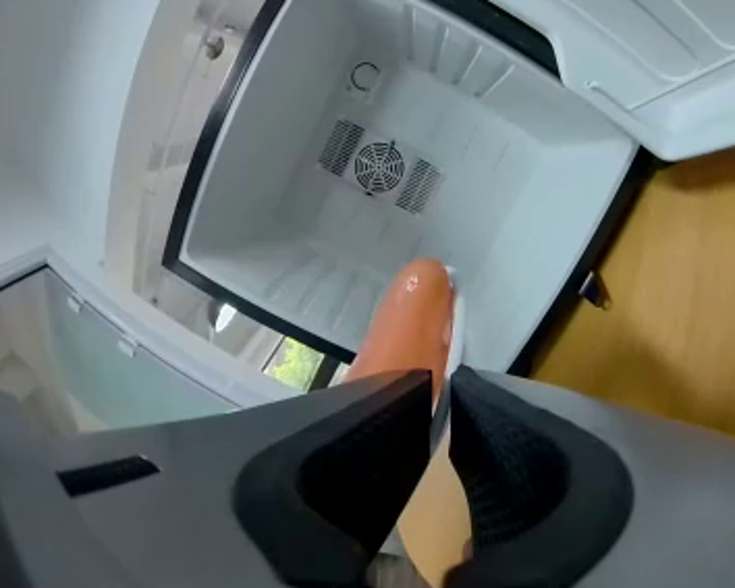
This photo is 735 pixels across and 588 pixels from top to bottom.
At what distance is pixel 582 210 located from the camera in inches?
11.91

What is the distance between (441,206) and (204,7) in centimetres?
326.7

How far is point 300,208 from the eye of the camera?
0.534m

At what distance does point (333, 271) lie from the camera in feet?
1.662

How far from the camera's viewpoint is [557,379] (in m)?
0.332

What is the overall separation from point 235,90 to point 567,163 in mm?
439

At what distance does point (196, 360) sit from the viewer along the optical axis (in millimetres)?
1285

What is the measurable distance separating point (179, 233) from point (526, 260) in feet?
1.442

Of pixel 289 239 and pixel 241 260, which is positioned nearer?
pixel 241 260

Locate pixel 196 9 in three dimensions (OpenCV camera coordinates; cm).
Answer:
(-175.9, -240.4, 206.4)

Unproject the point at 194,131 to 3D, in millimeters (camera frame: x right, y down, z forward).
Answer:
(-1958, -1611, 3019)

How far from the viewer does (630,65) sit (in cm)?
14.4

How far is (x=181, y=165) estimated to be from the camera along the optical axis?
3.180 meters

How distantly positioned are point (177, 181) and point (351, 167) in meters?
3.617

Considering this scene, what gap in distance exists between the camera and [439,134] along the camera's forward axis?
448 millimetres

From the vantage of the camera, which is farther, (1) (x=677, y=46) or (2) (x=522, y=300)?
(2) (x=522, y=300)

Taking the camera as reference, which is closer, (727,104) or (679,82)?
(727,104)
